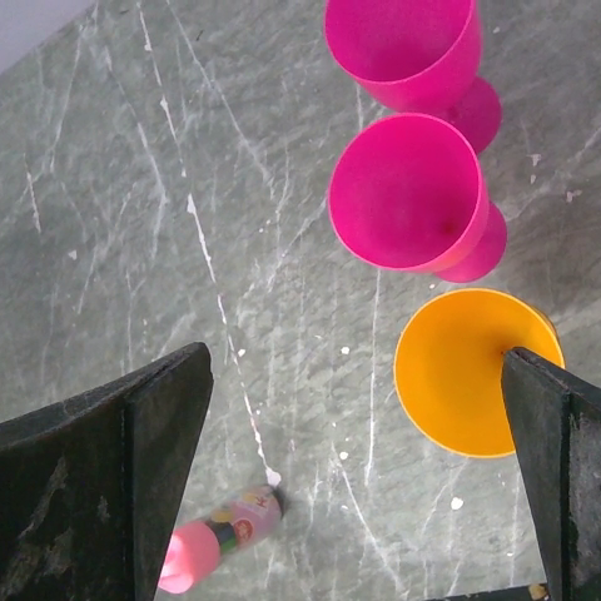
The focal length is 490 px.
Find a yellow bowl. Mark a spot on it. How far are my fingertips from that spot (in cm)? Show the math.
Where the fingertips would meet: pixel (364, 352), depth ≈ 14.9 cm
Yellow bowl: pixel (456, 341), depth ≈ 28.2 cm
Forward = object depth - fingertip depth = 28.2 - 14.9 = 13.3 cm
Right of the fingertips ≈ 5.0 cm
Down from the fingertips ≈ 0.9 cm
Straight-line distance = √(forward² + right² + down²) = √(13.3² + 5.0² + 0.9²) = 14.2 cm
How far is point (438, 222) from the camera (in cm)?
35.8
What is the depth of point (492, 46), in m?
0.405
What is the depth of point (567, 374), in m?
0.119
